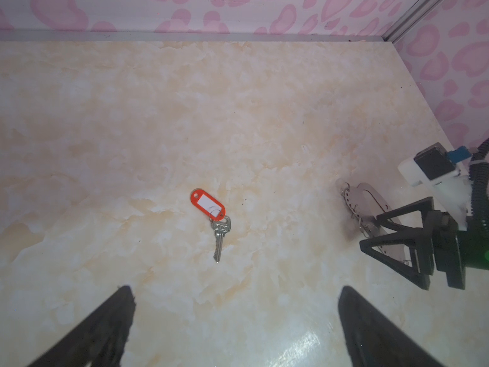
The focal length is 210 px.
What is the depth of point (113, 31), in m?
0.319
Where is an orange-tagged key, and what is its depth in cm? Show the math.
Pixel: (201, 198)
Opposite edges: (192, 191), (223, 217)
Apparent span = √((223 − 192)² + (217 − 191)²) = 40 px
Physical span ≈ 5.0 cm
Depth = focal length × physical span ÷ apparent span = 210 × 5.0 ÷ 40 = 26.2 cm
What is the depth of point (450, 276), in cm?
23.9
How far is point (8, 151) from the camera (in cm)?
21.9
